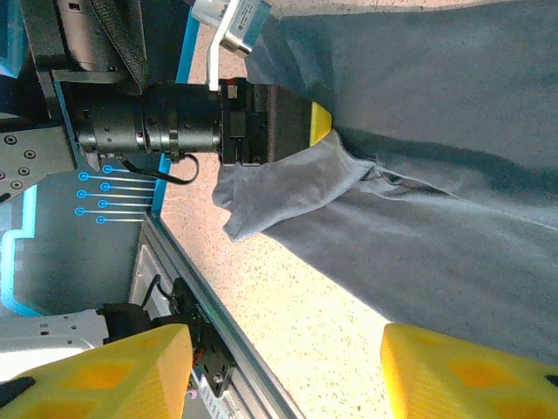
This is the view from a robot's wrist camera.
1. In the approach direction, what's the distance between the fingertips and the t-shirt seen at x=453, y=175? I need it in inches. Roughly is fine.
Roughly 6 inches ahead of the tips.
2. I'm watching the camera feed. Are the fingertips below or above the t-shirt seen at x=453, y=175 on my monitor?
The fingertips appear below the t-shirt seen at x=453, y=175 in the image.
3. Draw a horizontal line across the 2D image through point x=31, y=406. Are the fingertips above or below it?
The fingertips appear above point x=31, y=406 in the 2D image.
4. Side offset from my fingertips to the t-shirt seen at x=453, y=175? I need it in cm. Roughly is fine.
That's 12 centimetres right.
